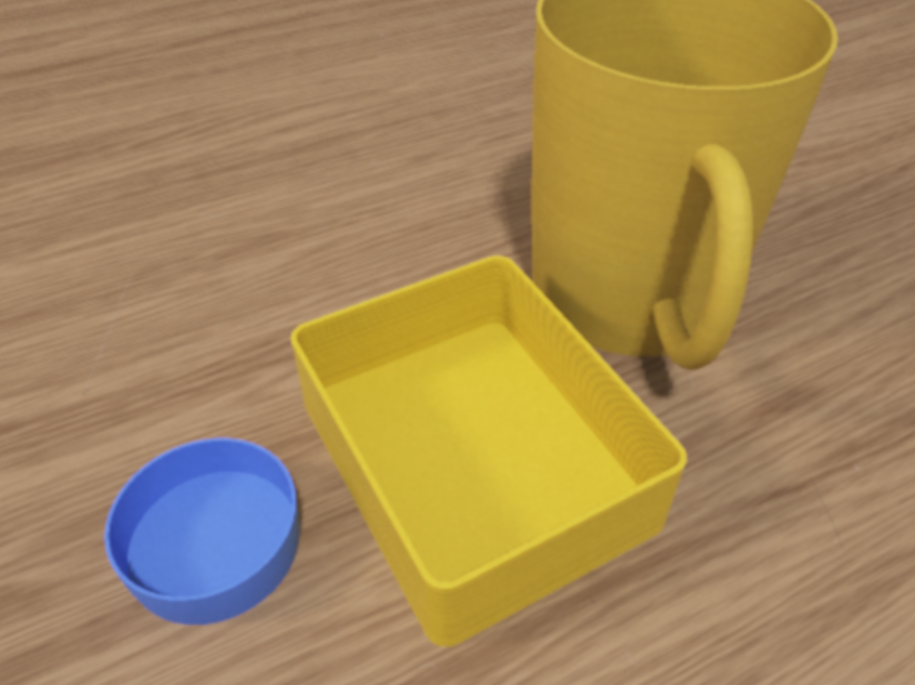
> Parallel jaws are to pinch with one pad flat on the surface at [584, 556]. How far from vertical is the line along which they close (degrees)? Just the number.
90
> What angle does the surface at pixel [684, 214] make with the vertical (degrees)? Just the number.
3
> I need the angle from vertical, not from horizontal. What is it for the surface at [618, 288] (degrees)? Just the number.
4
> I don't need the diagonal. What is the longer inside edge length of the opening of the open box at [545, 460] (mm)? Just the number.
104
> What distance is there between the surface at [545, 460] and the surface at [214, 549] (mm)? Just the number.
110
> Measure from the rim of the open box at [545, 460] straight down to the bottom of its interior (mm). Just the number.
33
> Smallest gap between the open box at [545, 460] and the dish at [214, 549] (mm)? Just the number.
17
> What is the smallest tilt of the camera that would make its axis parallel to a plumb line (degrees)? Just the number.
44
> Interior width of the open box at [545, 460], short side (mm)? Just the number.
82
